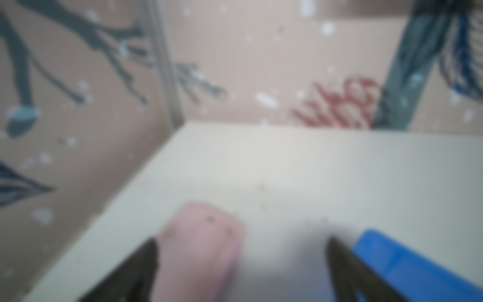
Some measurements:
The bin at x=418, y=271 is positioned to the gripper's right.
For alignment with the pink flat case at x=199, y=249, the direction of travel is left.
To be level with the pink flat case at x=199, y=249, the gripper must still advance 5.1 centimetres.
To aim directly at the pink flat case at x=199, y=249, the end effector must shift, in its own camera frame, down.
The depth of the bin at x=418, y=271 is 13.8 centimetres.
